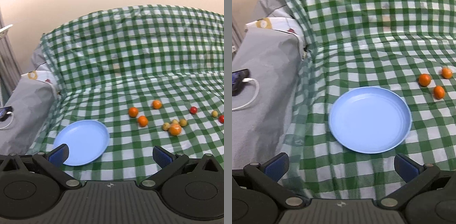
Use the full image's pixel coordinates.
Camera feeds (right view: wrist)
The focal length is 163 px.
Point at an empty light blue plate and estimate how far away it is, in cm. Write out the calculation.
Location: (370, 120)
Edges: (328, 120), (411, 120)
Apparent size = 411 - 328 = 83 px
Physical size ≈ 19.7 cm
Depth = focal length × physical size / apparent size = 163 × 19.7 / 83 = 38.7 cm
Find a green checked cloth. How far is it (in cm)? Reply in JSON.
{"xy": [390, 35], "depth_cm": 61.3}
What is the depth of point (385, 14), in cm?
56.3
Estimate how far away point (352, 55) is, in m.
0.564
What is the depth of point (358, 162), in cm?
33.2
